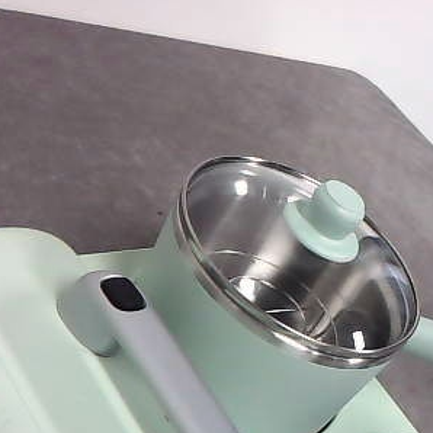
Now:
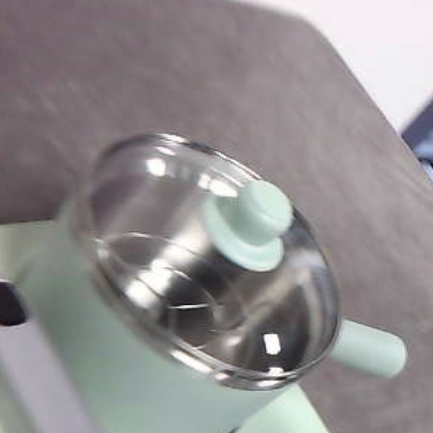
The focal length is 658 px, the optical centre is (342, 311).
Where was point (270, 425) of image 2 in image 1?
[361, 420]
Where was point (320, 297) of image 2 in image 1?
[395, 287]
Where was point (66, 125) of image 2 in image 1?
[154, 175]
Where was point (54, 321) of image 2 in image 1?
[163, 321]
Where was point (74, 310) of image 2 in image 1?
[181, 306]
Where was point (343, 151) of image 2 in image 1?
[405, 186]
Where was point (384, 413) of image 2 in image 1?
out of view
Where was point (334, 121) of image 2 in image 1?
[394, 160]
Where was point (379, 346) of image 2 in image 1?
out of view
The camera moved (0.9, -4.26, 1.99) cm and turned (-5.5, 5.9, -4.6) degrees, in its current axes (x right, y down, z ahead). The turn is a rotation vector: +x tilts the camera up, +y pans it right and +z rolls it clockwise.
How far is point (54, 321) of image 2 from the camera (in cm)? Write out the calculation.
Match in image 1: (163, 321)
Lens distortion: small
Without the rotation = (163, 321) rotated by (5.5, -5.9, 4.6) degrees = (89, 239)
Shift in y = 239 − 321 = -82 px
Pixels from centre = 239 − 311 = -72 px
Depth = (focal length × move down − pixels from centre × move ahead) ÷ shift = (658 × (-4.26) − (-72) × 1.99) ÷ (-82) = (-2803.08 − (-143.28)) ÷ (-82) = -2659.8 ÷ (-82) = 32.4 cm
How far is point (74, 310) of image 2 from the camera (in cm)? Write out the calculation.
Match in image 1: (181, 306)
Lens distortion: small
Without the rotation = (181, 306) rotated by (5.5, -5.9, 4.6) degrees = (109, 225)
Shift in y = 225 − 310 = -85 px
Pixels from centre = 225 − 311 = -86 px
Depth = (focal length × move down − pixels from centre × move ahead) ÷ shift = (658 × (-4.26) − (-86) × 1.99) ÷ (-85) = (-2803.08 − (-171.14)) ÷ (-85) = -2631.94 ÷ (-85) = 31.0 cm
